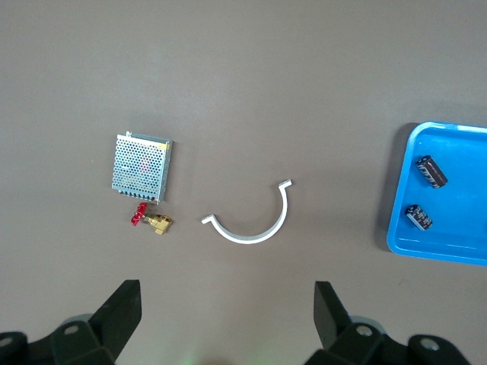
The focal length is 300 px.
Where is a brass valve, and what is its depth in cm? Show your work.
Location: (151, 221)
Endpoints: (151, 213), (167, 229)
Size in the image = √((167 - 151)² + (229 - 213)²) = 23 px
True size ≈ 4.8 cm
Distance from the camera = focal length × true size / size in the image = 300 × 4.8 / 23 = 62.6 cm
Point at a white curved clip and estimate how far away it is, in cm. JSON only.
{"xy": [246, 240], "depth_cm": 60.9}
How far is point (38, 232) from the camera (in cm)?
65.6
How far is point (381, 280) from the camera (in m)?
0.628
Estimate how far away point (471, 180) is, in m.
0.577
